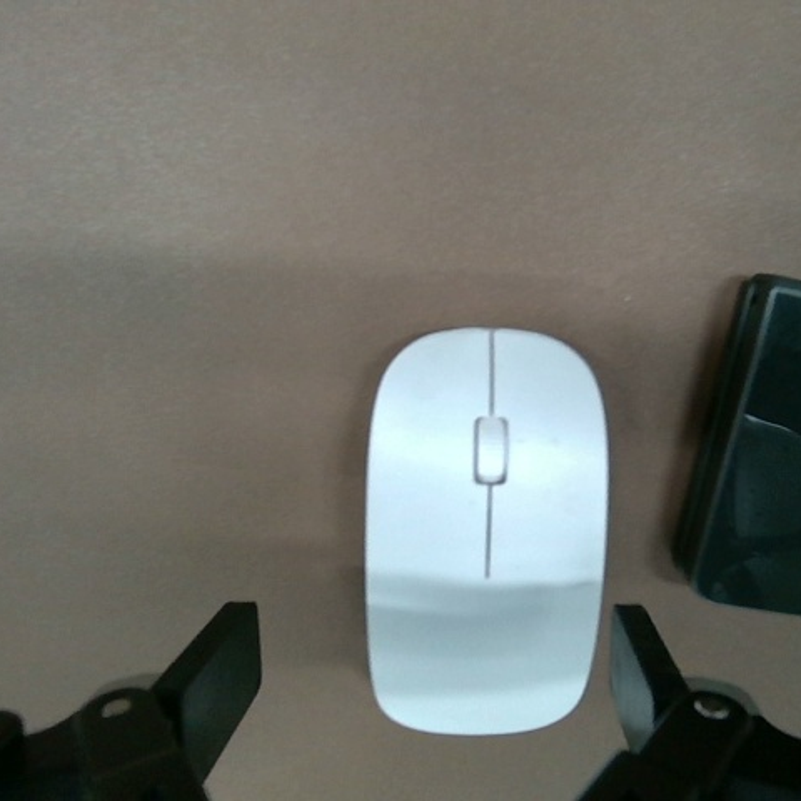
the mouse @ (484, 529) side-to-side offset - Right by 0.5 in.
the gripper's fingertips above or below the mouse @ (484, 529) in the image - Below.
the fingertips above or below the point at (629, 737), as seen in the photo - Above.
